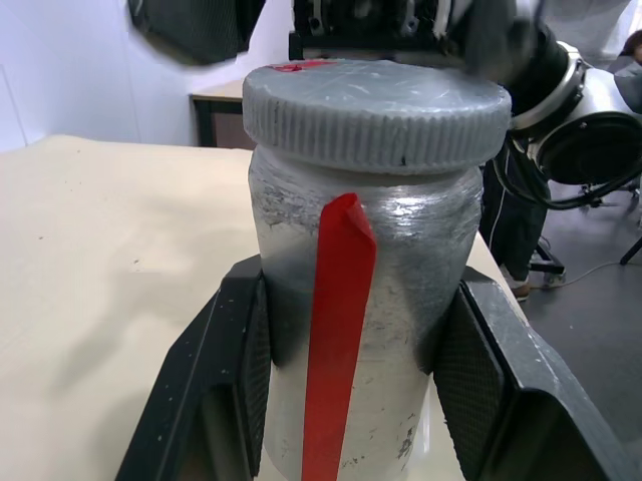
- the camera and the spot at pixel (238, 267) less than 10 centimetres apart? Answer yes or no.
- Yes.
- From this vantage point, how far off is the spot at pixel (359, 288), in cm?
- 6.5 centimetres.
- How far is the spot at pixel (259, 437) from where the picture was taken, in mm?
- 74 millimetres.
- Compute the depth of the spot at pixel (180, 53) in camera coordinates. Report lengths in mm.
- 91 millimetres.
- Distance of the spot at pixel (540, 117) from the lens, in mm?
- 267 millimetres.
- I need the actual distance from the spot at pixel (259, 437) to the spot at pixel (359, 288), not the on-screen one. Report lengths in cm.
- 3.5 centimetres.
